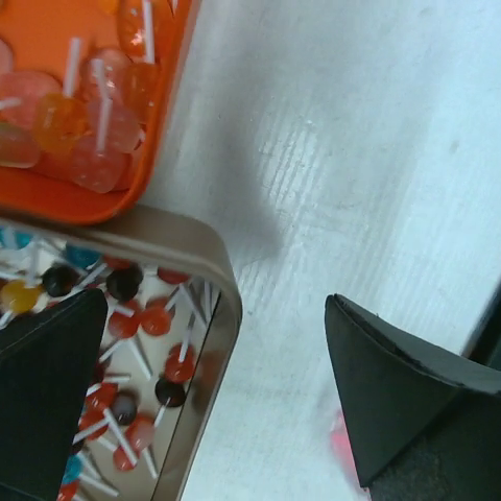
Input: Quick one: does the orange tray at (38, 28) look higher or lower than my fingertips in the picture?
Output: Higher.
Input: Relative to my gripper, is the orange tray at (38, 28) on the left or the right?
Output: Left.
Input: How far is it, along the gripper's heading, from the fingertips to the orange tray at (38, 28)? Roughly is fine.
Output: About 0.08 m.
